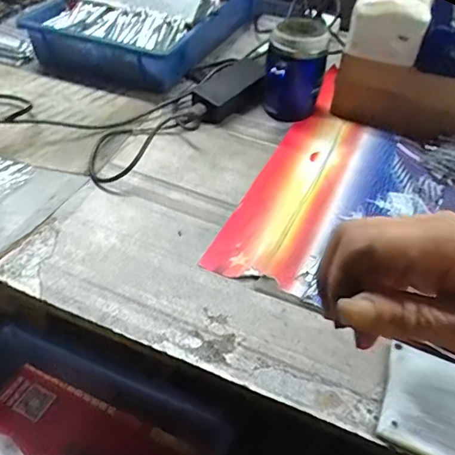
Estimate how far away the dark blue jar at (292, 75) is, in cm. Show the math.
Endpoints: (303, 16), (287, 122)
Actual span ≈ 15.8 cm
Span in the image = √((303 − 287)² + (122 − 16)²) = 107 px
Focal length ≈ 470 px
Distance = focal length × actual span / span in the image = 470 × 15.8 / 107 = 69.4 cm
